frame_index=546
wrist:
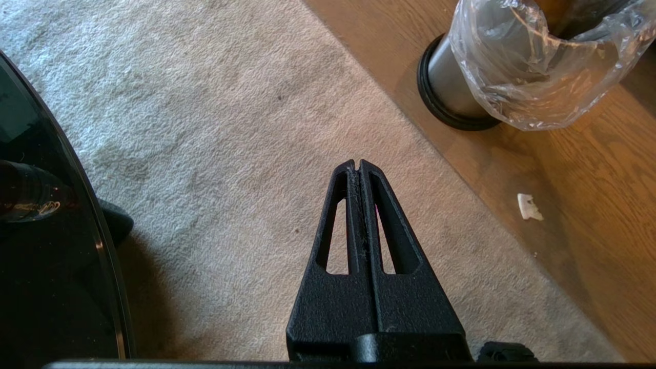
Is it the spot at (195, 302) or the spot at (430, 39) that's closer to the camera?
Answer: The spot at (195, 302)
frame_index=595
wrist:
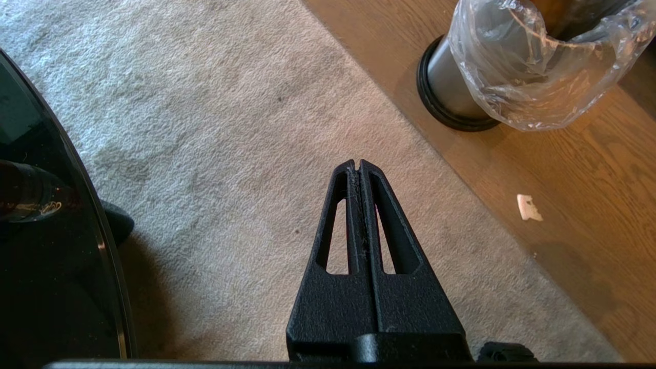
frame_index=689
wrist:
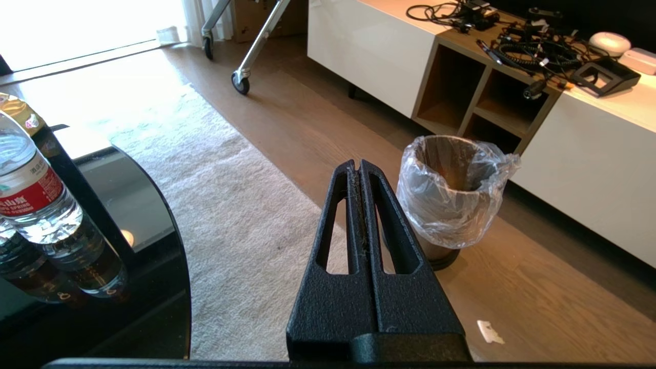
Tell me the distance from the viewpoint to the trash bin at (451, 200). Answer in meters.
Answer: 0.712 m
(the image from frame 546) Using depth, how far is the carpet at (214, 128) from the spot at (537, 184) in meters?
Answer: 0.698 m
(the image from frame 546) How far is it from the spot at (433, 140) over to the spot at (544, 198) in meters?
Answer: 0.266 m
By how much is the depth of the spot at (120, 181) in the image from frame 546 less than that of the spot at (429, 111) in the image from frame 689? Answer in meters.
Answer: 0.510 m
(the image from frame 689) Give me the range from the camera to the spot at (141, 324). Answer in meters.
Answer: 0.350 m
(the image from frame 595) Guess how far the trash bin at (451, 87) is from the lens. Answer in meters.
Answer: 0.673 m
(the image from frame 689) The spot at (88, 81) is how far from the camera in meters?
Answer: 1.466 m
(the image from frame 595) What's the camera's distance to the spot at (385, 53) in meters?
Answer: 0.756 m
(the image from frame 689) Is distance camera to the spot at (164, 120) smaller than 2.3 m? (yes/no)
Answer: Yes
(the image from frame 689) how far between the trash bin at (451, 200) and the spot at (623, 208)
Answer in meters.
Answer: 0.483 m
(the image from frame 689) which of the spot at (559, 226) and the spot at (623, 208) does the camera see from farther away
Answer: The spot at (559, 226)
